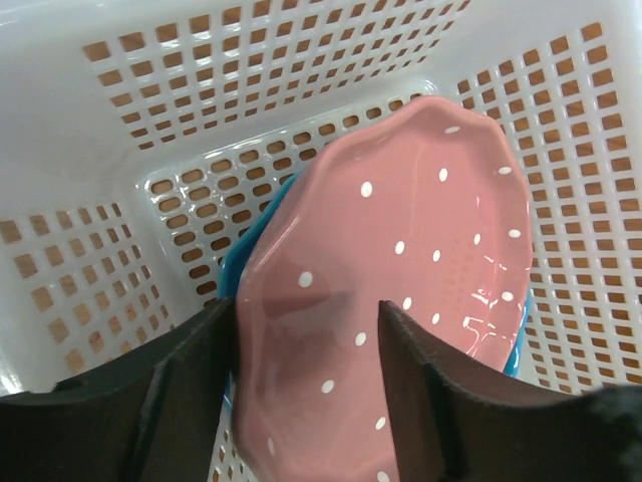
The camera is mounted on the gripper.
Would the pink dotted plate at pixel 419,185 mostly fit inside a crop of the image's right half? Yes.
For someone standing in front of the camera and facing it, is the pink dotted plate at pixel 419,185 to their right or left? Left.
